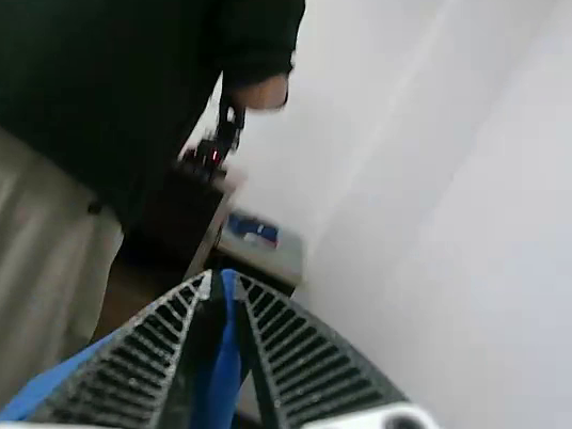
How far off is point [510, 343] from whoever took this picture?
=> 0.672 m.
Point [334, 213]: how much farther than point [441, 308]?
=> 0.280 m.
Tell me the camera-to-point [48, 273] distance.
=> 0.606 m.
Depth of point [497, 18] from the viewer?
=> 0.904 m.
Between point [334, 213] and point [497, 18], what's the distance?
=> 0.503 m.
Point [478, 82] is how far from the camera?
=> 0.924 m.
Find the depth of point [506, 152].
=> 0.826 m.
